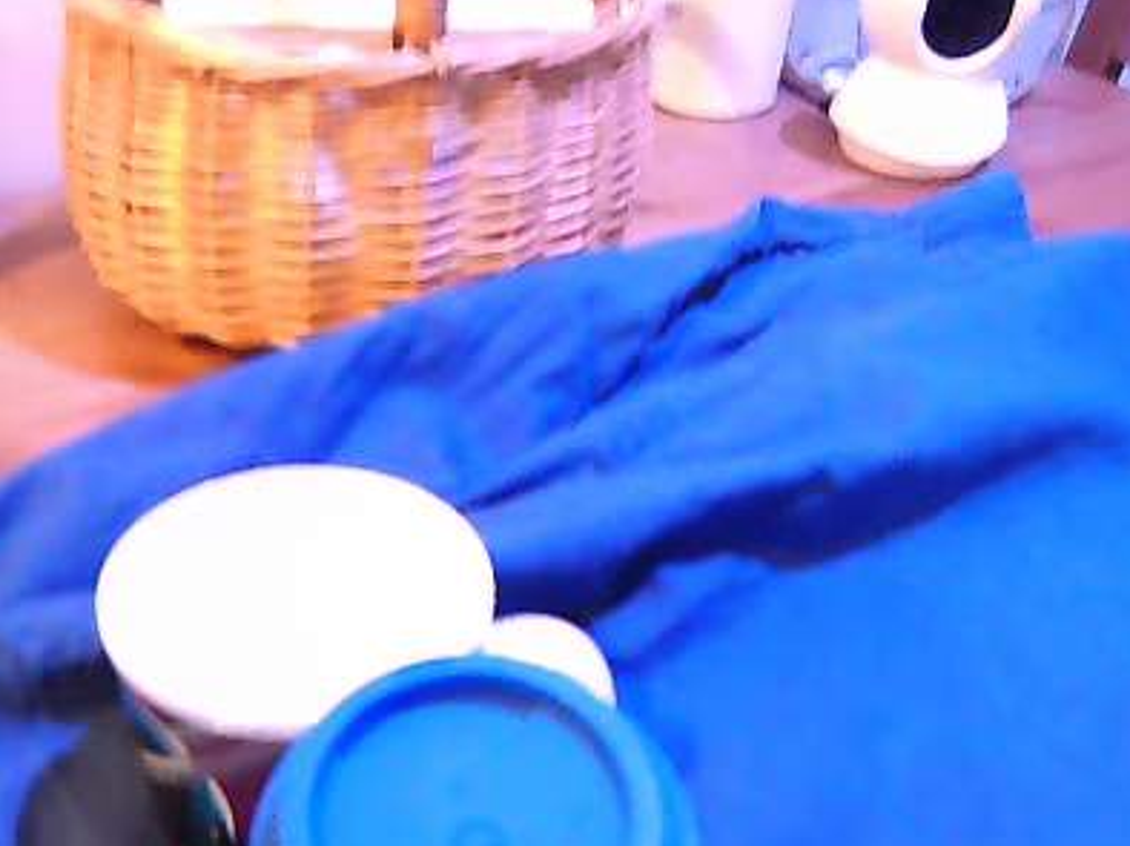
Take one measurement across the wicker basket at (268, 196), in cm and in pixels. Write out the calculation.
Physical size ≈ 20.9 cm
Opposite edges: (63, 134), (645, 142)
Apparent size = √((645 - 63)² + (142 - 134)²) = 582 px
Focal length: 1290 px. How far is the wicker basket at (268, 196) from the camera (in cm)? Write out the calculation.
Distance from the camera = focal length · physical size / apparent size = 1290 · 20.9 / 582 = 46.3 cm
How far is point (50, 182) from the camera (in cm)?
60.6
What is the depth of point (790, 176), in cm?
62.9
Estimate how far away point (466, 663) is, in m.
0.109
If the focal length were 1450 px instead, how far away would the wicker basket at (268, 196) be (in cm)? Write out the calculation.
Distance from the camera = focal length · physical size / apparent size = 1450 · 20.9 / 582 = 52.1 cm
